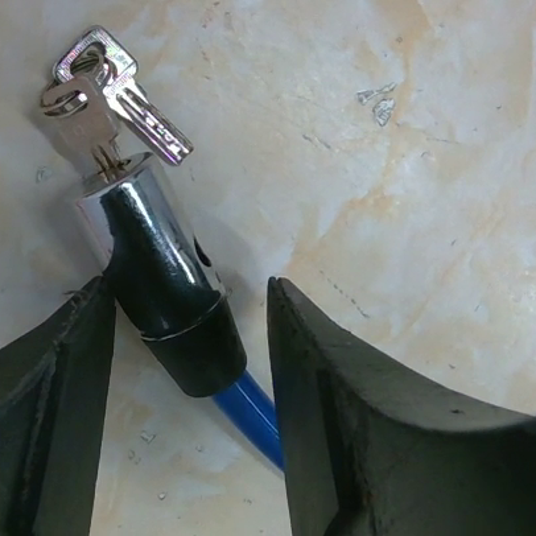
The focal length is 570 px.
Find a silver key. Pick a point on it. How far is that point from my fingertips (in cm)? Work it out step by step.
Where the fingertips would meet: at (190, 293), depth: about 14.9 cm
Silver key: at (124, 94), depth: about 14.7 cm
Forward = object depth - fingertip depth = 14.7 - 14.9 = -0.2 cm
Right of the fingertips: about -1.7 cm
Down from the fingertips: about -5.2 cm
Distance = sqrt(forward^2 + right^2 + down^2) = sqrt((-0.2)^2 + (-1.7)^2 + (-5.2)^2) = 5.5 cm
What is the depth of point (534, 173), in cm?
17.4
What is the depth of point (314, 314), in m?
0.114
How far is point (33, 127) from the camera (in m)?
0.146
